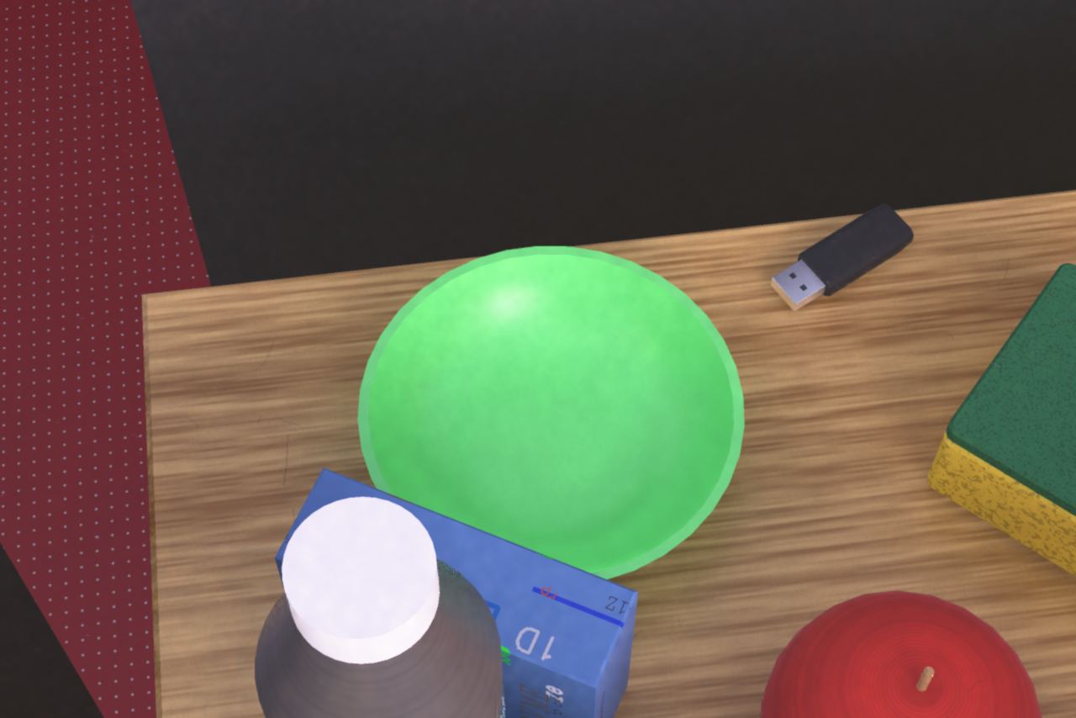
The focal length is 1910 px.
Length of the straight line joining the plug at x=843, y=256 and the bowl at x=556, y=406 in cm? A rough figure will do. Return JSON.
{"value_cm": 10}

Length of the straight line joining pixel x=327, y=716 and pixel x=994, y=234 in cm? A rough figure will do. Return JSON.
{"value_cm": 31}

Length of the straight line joining pixel x=946, y=579 and pixel x=352, y=609 in cm? A rough figure will do. Return JSON.
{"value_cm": 24}

Length of the straight line joining pixel x=1007, y=695 and pixel x=478, y=510 in cm? A rough figure will do. Return JSON.
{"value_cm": 16}

What is the depth value of pixel x=672, y=560 in cm? A rough figure will do. Return JSON.
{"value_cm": 55}

Tell me whether pixel x=1007, y=695 is closer to the camera than the plug at x=843, y=256. Return JSON.
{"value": true}

Tell me if the bowl at x=556, y=406 is nearer to the camera than 30cm. Return JSON.
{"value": false}

